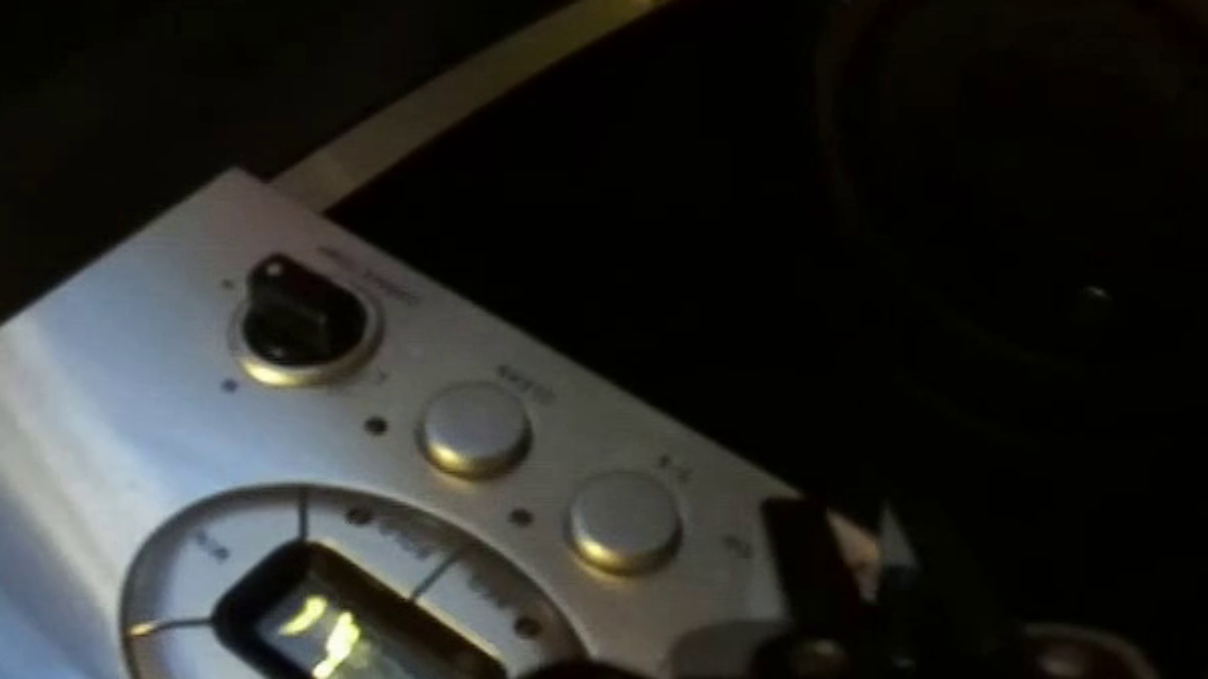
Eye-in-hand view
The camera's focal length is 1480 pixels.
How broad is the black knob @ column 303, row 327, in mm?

17 mm

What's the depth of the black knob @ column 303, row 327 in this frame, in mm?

205 mm

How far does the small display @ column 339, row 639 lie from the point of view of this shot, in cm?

18.7 cm

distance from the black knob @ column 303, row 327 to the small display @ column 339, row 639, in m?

0.046 m

